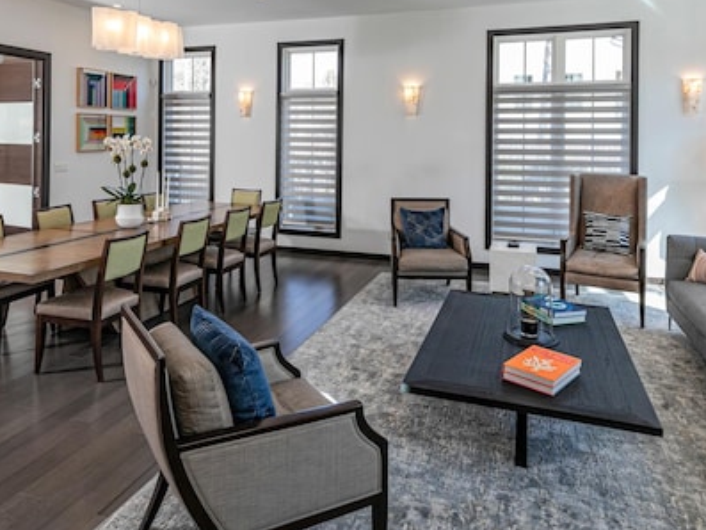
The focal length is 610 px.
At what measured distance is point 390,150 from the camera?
7.39 metres

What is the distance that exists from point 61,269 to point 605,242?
177 inches

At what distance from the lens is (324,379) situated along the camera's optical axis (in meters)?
3.69

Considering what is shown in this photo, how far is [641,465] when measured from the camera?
108 inches

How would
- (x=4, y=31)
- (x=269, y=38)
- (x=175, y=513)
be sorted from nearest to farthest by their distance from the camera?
(x=175, y=513)
(x=4, y=31)
(x=269, y=38)

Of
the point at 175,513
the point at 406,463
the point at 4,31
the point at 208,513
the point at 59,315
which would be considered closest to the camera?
the point at 208,513

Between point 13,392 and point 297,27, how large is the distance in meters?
5.74

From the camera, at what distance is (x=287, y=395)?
2.34m

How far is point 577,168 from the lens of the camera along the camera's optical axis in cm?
671

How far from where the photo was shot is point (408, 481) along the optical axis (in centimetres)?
258

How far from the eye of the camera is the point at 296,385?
8.00ft

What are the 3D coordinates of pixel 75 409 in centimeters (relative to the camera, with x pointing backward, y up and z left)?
(-319, -76, 146)

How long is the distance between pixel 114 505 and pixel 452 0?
596 cm

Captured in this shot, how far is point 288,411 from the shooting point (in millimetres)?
2190

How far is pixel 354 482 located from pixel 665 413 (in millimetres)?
2114

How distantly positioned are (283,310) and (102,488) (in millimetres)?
2832

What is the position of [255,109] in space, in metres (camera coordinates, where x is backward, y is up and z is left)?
(-7.94, 2.07, 1.30)

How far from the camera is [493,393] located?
2.55m

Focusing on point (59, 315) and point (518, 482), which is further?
point (59, 315)

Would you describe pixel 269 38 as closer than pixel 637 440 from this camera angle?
No

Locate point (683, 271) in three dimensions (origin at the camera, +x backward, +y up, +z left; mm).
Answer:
(-4486, -41, -2411)

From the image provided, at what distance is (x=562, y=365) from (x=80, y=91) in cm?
643
